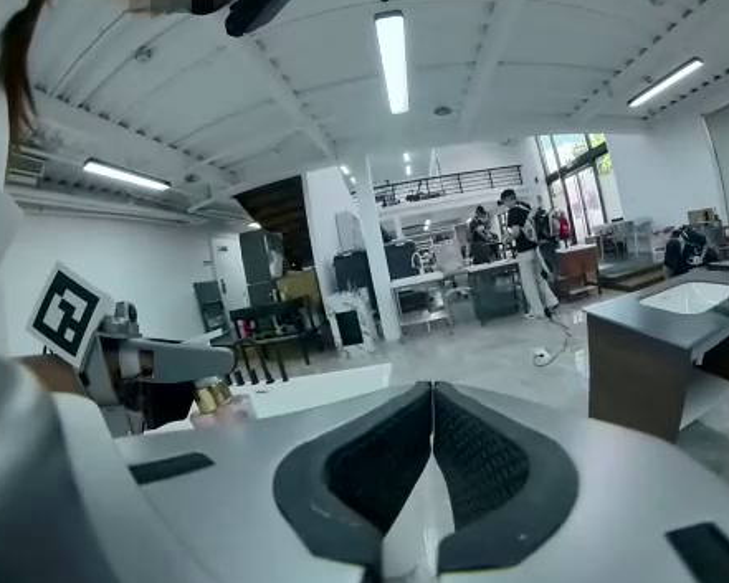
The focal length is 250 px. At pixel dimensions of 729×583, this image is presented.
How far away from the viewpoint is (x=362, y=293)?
3.260m

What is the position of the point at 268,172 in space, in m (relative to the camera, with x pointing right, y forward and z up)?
(-1.497, 3.513, 1.710)

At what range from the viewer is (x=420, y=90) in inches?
85.98

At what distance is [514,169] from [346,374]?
5807 mm

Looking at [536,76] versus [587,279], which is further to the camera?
[587,279]

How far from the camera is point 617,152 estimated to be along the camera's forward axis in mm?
2927

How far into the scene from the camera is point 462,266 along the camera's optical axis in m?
3.720

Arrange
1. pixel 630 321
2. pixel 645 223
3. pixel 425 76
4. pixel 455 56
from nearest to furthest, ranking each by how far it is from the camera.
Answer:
pixel 630 321, pixel 455 56, pixel 425 76, pixel 645 223

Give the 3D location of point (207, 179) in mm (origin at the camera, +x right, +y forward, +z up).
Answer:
(-2289, 3215, 1483)

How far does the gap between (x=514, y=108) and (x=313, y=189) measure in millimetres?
3285

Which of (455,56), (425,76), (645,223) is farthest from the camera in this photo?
(645,223)

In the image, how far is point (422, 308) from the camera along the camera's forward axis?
3645 millimetres

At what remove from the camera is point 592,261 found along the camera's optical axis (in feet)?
8.360

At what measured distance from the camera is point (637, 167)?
2589mm

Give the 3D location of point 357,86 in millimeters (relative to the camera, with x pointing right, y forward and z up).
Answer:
(-183, 2101, 2064)

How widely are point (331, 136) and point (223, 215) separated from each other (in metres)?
2.786

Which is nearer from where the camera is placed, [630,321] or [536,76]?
[630,321]

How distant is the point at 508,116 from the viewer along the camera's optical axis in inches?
107.21

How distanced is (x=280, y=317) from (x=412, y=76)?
3517 mm

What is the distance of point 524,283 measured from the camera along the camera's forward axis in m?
2.683

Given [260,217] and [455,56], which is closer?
[455,56]

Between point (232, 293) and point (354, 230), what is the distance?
9.633 ft

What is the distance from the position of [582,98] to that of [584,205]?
2974 mm
